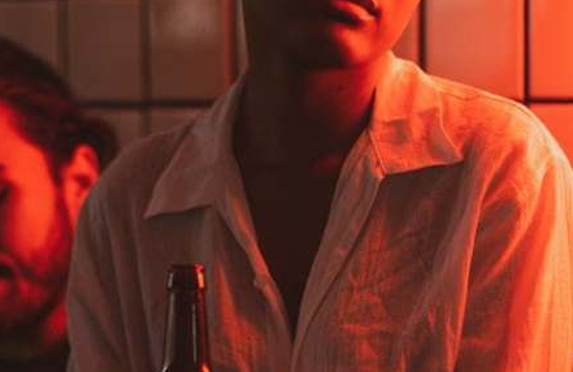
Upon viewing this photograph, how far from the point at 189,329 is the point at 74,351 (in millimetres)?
453

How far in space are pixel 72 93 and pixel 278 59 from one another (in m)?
0.86

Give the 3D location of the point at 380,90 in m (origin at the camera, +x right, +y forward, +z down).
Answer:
(0.12, 2.06, -0.13)

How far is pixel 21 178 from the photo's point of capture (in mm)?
2575

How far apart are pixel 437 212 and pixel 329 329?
0.20m

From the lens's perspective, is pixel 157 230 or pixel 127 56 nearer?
pixel 157 230

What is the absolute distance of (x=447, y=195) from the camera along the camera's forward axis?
199cm

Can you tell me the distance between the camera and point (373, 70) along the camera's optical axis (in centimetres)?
206

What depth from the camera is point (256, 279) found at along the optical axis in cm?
200

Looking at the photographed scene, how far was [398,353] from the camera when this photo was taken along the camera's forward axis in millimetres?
1930

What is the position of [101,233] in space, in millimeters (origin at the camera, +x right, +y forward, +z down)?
(-262, 2166, 68)

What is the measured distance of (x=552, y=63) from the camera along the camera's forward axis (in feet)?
8.01

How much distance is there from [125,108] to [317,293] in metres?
0.94

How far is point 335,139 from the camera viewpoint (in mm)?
2065

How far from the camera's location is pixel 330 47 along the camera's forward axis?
1.96 metres

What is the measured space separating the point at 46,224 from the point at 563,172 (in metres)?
0.97

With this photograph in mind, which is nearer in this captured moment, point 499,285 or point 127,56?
point 499,285

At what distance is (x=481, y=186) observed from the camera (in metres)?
1.93

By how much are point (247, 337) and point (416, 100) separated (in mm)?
383

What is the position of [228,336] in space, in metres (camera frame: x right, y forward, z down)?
(-0.08, 2.01, 0.20)

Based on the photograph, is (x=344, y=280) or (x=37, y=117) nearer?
(x=344, y=280)
